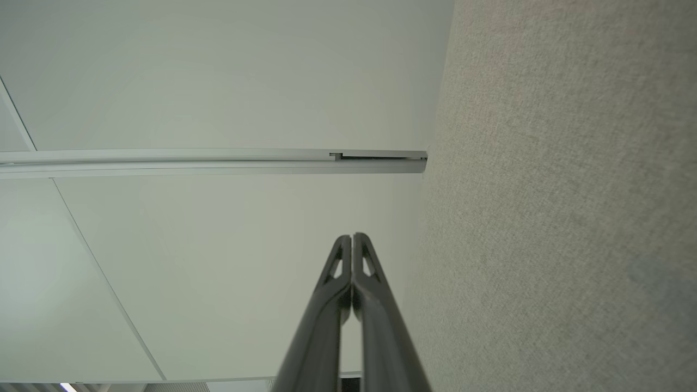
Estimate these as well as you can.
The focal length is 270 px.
Taking depth into account, point [427, 88] and point [239, 192] are 524mm apart.
The Euclidean distance from point [92, 288] to point [203, 85] measures 702mm.
The distance between the lens and point [92, 288] is 783mm.
